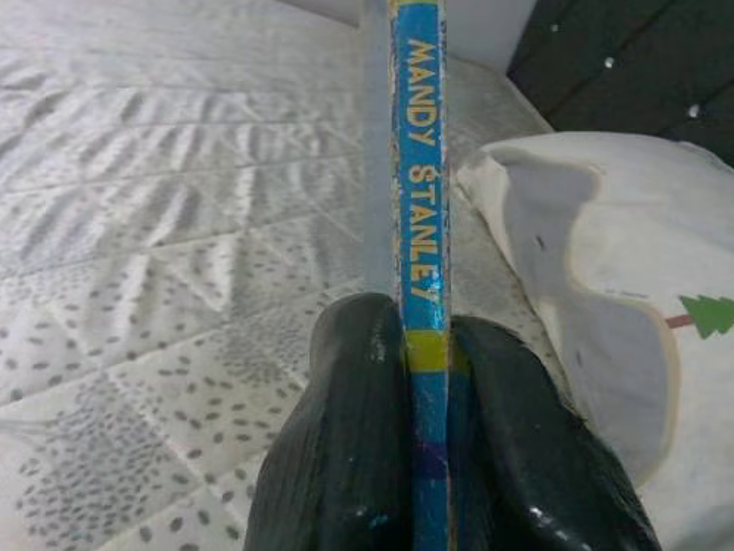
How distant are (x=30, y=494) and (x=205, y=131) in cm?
48.2

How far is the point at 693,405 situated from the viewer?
0.389 meters

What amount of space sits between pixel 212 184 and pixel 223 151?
85 mm

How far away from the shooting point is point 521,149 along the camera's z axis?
71.1 centimetres

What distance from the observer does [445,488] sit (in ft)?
0.264

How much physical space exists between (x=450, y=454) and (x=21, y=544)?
28.1 centimetres

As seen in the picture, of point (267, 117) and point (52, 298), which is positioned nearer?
point (52, 298)

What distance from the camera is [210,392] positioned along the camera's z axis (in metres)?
0.383

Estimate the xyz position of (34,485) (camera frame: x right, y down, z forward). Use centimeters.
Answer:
(-16.8, 10.7, 30.0)

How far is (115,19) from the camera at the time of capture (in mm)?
885

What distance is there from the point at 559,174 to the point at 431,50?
1.916 ft

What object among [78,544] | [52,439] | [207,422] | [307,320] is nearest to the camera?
[78,544]

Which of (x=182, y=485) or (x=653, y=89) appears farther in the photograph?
(x=653, y=89)

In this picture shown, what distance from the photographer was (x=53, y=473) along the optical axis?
0.308 metres

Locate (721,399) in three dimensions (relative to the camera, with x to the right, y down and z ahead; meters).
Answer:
(0.237, 0.083, 0.385)

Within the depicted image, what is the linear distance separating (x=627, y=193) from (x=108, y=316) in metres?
0.463

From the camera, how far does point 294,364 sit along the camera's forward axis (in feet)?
1.407

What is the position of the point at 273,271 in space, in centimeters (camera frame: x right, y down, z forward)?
(-8.0, -0.3, 51.5)

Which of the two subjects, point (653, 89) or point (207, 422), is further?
point (653, 89)

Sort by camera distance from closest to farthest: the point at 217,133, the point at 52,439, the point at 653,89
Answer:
the point at 52,439 → the point at 217,133 → the point at 653,89

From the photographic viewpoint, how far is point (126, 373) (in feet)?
1.230

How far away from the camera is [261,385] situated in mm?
402

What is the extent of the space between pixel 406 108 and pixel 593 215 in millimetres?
507
